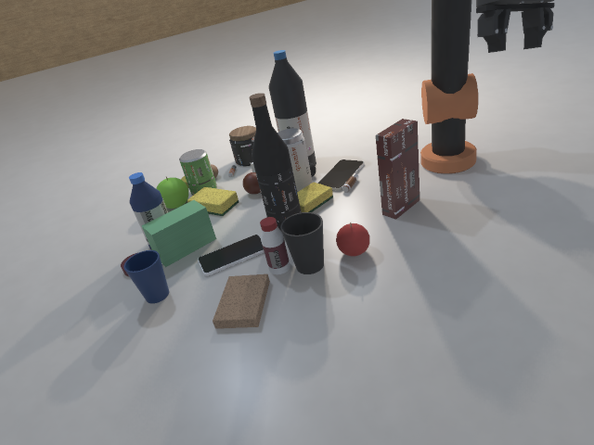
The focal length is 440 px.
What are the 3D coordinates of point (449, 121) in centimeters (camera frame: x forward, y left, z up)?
(101.3, -35.1, 23.1)

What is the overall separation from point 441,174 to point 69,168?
1.266m

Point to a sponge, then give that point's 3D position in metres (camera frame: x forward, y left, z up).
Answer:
(215, 200), at (1.088, 0.200, 0.054)

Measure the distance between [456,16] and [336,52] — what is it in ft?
5.060

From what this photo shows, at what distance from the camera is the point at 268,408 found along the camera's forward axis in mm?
611

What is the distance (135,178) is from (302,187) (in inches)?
15.26

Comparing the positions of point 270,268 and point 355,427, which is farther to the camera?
point 270,268

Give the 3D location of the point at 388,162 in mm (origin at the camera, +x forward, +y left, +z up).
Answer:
(873, -181, 119)

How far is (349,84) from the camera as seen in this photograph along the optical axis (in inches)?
71.08

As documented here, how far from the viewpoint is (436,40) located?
92.0 cm

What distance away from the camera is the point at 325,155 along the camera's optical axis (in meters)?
1.274

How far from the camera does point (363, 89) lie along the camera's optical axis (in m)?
1.722

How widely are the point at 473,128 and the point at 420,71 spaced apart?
63.3cm

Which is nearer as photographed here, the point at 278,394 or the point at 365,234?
the point at 278,394

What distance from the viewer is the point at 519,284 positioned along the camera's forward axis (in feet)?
2.365

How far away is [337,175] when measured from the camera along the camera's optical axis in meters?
1.136

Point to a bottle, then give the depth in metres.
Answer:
[274,247], 0.818 metres

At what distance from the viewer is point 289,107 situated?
1110 millimetres

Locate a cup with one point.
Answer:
(307,244)
